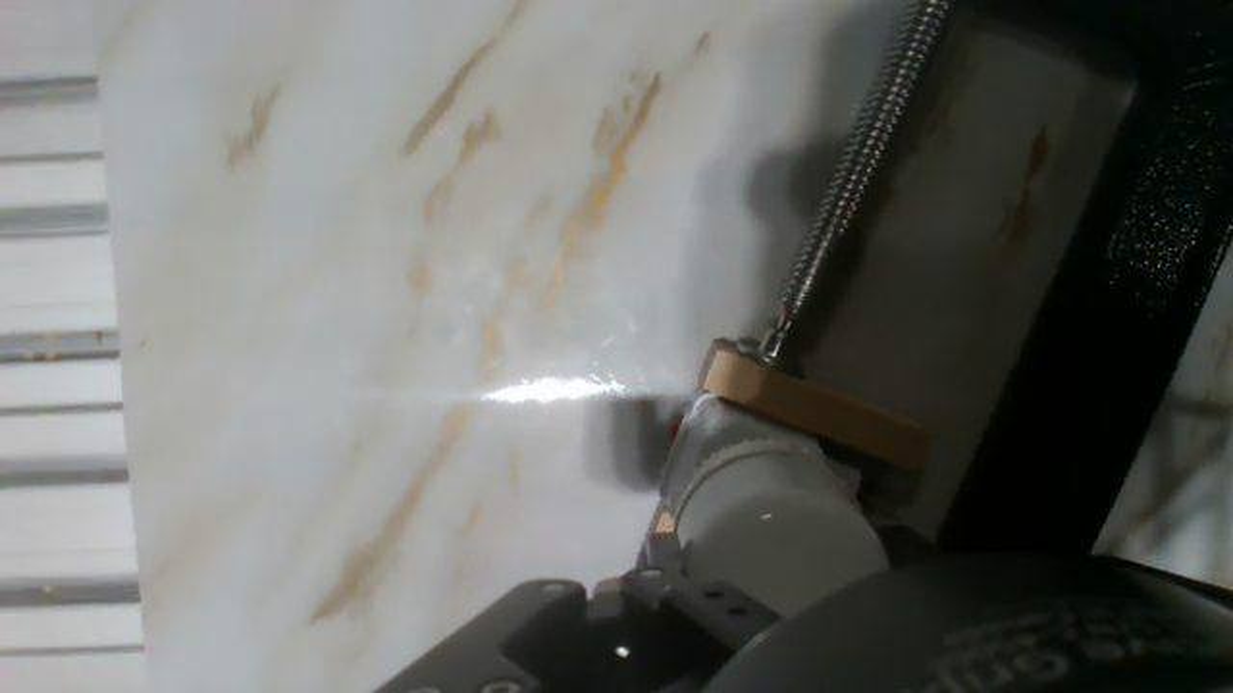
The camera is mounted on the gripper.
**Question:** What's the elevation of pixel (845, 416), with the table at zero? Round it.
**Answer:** around 0.03 meters

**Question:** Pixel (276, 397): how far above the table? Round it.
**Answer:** around 0.00 meters

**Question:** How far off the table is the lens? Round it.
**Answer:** around 0.31 meters

